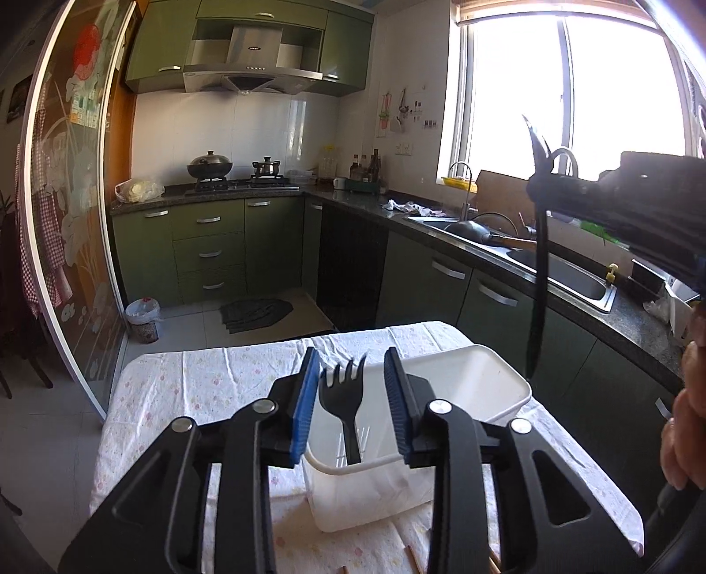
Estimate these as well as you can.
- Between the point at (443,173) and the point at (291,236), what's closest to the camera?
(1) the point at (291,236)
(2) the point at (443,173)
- (2)
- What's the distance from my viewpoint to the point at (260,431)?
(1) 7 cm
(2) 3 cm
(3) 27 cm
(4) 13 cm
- (1)
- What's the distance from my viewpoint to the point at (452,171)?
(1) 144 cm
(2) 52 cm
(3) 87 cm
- (1)
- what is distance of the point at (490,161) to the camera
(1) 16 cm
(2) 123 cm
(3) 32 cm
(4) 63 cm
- (2)
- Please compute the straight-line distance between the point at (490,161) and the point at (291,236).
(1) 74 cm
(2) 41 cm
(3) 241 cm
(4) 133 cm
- (4)
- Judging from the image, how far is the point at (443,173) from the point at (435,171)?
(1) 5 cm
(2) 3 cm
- (1)
